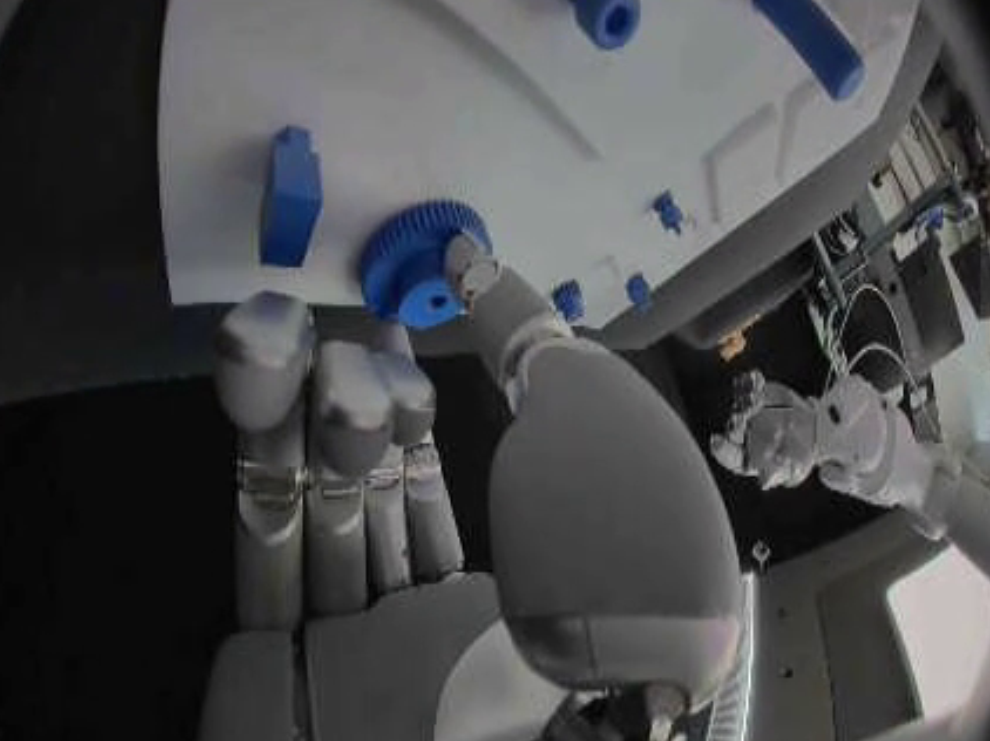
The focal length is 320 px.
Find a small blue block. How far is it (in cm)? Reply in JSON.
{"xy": [287, 195], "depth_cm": 5.8}
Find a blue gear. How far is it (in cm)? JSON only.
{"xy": [407, 266], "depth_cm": 12.0}
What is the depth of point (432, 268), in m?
0.117
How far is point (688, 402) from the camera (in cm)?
235.3
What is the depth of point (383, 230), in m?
0.112
